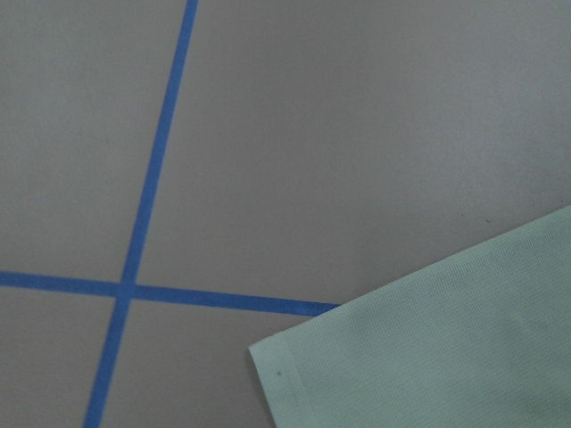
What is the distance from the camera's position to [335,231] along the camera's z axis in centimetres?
30.4

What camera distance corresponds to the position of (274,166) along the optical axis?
12.56 inches

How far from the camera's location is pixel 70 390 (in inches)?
10.00

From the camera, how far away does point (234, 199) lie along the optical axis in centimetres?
30.7

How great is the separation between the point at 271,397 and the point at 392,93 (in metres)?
0.256

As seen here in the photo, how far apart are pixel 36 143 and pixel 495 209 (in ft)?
1.157

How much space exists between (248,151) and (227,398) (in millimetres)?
176

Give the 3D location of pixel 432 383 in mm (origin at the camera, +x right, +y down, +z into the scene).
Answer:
(95, 109, 270)

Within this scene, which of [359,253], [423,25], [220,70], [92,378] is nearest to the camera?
[92,378]

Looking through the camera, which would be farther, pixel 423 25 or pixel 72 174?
pixel 423 25

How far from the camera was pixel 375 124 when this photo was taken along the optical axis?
0.340 meters

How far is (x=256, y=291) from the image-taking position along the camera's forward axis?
0.284 meters

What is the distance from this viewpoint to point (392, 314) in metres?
0.284

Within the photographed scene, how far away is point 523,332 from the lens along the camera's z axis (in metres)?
0.286

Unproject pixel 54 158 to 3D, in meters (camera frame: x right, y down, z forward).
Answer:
(-0.171, -0.043, 0.307)

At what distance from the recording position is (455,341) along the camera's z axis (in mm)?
281

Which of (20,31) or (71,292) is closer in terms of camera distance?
(71,292)

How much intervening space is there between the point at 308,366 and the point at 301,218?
103 millimetres

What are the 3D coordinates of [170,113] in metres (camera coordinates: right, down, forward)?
(-0.091, -0.081, 0.328)

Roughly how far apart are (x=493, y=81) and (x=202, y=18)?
0.263 meters

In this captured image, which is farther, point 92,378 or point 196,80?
point 196,80

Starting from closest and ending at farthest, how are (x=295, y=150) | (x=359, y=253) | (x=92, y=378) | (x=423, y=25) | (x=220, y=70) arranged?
1. (x=92, y=378)
2. (x=359, y=253)
3. (x=295, y=150)
4. (x=220, y=70)
5. (x=423, y=25)

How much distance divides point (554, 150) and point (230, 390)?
318mm
